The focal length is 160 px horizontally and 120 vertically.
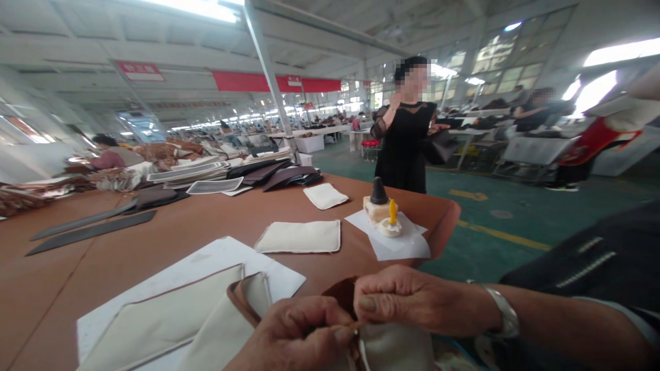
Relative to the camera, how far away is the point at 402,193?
815mm

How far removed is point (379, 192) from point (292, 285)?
1.511 feet

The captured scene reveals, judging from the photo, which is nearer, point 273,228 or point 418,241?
point 418,241

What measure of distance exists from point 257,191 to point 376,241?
0.897 meters

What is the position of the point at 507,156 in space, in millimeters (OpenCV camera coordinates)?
(2634, -624, 2425)

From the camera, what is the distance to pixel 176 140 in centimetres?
162.7

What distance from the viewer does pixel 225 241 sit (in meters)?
0.644

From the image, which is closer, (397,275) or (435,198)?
(397,275)

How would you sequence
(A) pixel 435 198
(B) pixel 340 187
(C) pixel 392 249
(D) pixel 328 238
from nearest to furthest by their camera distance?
1. (C) pixel 392 249
2. (D) pixel 328 238
3. (A) pixel 435 198
4. (B) pixel 340 187

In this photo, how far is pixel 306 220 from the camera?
0.734 metres

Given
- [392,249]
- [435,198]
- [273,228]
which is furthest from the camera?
[435,198]

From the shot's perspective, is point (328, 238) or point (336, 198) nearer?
point (328, 238)

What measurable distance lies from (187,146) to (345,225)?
6.597 feet

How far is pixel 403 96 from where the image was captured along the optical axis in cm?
110.0

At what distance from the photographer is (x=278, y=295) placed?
41.3 centimetres

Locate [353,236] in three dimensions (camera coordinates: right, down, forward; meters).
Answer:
(0.080, 0.237, 0.593)

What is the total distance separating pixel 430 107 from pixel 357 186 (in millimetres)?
893

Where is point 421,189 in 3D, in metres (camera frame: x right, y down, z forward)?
(0.772, 0.019, 1.398)

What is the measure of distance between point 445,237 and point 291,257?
78.5 centimetres

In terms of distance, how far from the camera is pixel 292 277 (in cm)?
46.7

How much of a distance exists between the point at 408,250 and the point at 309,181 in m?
0.805

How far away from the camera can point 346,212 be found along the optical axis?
744 mm

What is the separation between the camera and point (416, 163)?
119.5 cm
